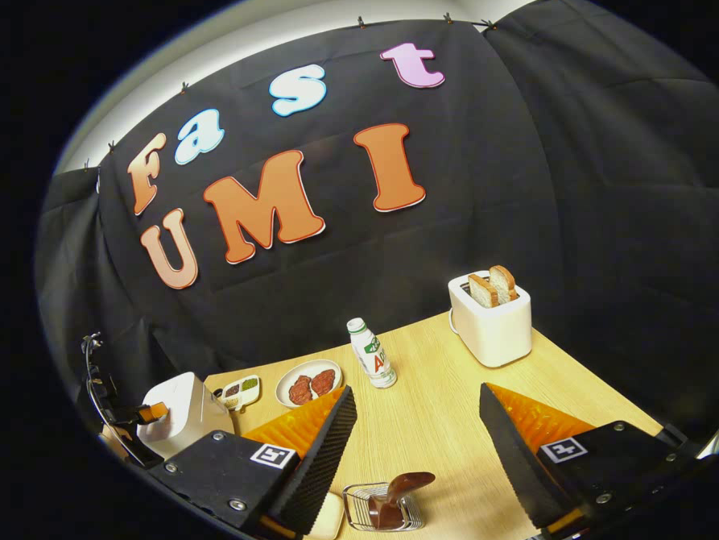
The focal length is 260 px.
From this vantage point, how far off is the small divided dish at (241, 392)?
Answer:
about 25.4 inches
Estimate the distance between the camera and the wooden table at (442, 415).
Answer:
about 13.9 inches
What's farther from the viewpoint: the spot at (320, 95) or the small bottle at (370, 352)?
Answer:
the spot at (320, 95)
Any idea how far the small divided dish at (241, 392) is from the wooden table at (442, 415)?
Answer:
about 23.9 inches
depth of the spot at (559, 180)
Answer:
about 23.2 inches
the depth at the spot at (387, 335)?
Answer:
about 27.7 inches
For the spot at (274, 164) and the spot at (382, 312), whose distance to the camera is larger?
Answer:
the spot at (382, 312)
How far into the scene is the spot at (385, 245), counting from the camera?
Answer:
about 28.3 inches
